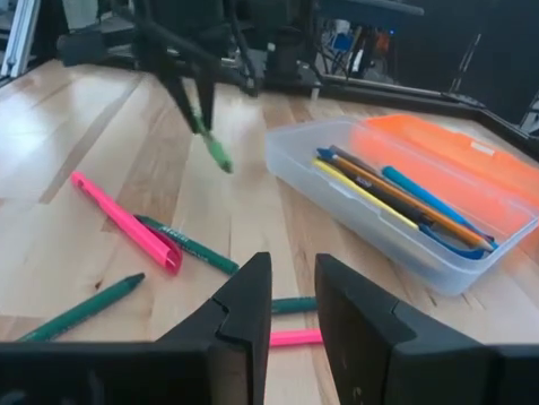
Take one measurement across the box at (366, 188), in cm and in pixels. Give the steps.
True span: about 20.9 cm
Edge pixels: (266, 138), (502, 256)
Span in pixels = sqrt((502 - 266)^2 + (256 - 138)^2) = 264 px
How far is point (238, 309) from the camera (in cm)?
7.0
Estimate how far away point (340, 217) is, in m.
0.30
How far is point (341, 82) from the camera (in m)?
0.68
